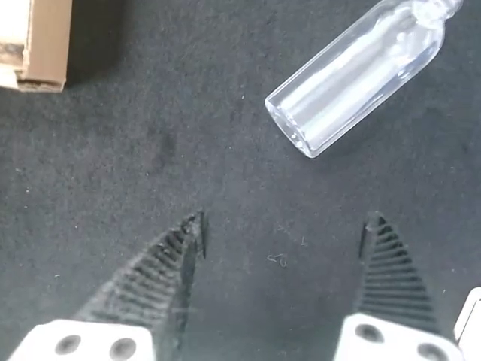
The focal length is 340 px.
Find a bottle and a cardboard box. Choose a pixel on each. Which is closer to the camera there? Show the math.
Bottle: pixel (393, 41), depth ≈ 19.5 cm
Cardboard box: pixel (34, 25), depth ≈ 15.6 cm
Compare the depths: 15.6 < 19.5
Answer: cardboard box
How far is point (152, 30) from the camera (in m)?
0.193
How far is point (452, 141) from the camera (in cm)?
22.4
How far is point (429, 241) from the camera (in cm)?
23.6
